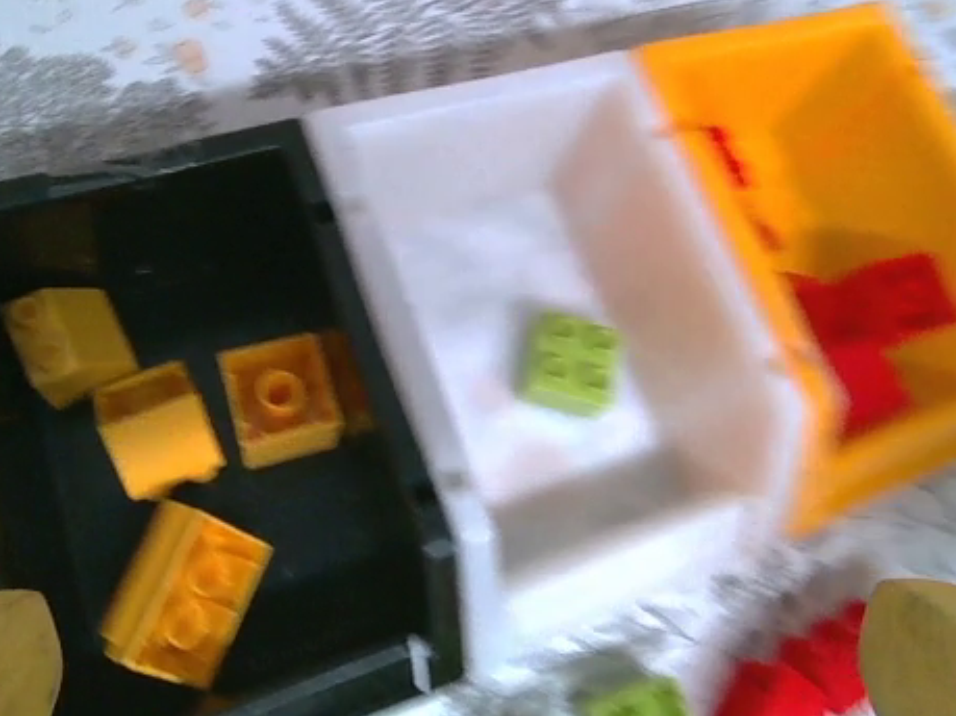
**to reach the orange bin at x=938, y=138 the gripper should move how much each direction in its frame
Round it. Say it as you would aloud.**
Right seven inches, then up zero inches, then forward nine inches

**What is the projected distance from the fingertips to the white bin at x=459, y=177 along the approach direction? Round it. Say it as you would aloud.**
Nine inches

